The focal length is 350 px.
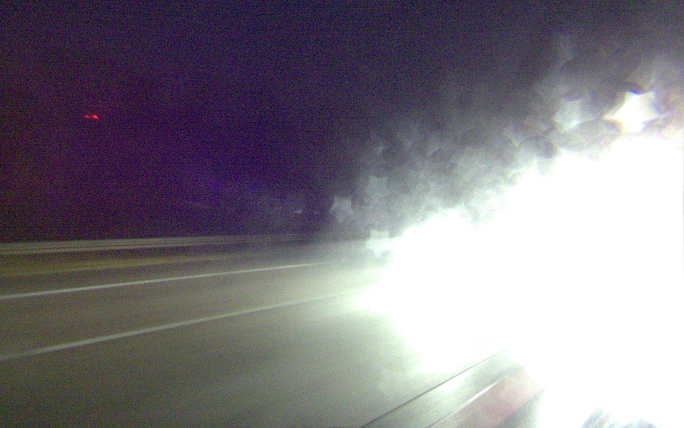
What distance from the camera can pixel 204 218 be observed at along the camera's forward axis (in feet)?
67.8

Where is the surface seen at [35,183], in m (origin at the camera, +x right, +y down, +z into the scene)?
(-12.24, -1.01, 14.33)

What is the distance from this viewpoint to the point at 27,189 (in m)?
14.2

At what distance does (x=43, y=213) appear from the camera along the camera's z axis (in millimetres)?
14315

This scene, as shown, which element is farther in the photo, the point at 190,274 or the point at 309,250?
the point at 309,250

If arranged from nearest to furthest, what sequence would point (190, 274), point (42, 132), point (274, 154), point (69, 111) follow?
point (190, 274)
point (69, 111)
point (42, 132)
point (274, 154)

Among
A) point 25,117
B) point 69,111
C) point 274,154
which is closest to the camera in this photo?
point 69,111

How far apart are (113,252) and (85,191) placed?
333 inches

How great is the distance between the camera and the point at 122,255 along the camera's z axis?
37.8 feet

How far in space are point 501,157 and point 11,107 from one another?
41289 mm

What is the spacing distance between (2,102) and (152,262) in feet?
34.2

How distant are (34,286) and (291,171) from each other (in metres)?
15.7

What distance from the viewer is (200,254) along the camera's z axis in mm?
12468

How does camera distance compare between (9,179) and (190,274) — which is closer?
(190,274)

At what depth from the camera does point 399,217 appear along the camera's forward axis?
29455mm

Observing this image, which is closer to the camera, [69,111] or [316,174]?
[69,111]

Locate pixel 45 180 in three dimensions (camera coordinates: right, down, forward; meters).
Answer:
(-13.25, -1.27, 16.03)

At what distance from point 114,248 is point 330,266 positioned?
666 centimetres

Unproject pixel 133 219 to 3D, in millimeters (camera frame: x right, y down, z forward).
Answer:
(-10494, 485, 18192)

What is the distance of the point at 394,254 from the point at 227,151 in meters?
13.0

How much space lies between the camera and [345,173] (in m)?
26.3

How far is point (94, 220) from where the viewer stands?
49.4 feet

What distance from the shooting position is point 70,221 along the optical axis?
53.7 ft
